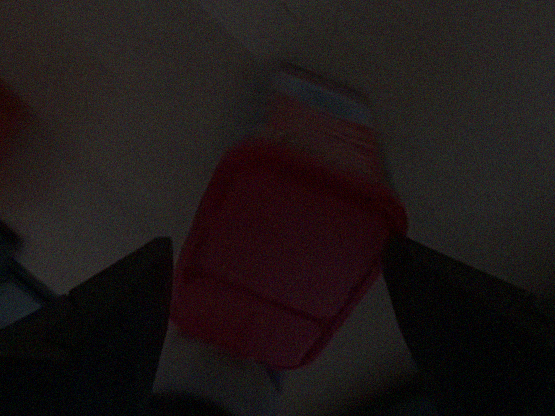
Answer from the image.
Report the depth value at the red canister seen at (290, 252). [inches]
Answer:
4 in from the camera.
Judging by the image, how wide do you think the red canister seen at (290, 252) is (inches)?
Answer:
My estimate is 2 in.
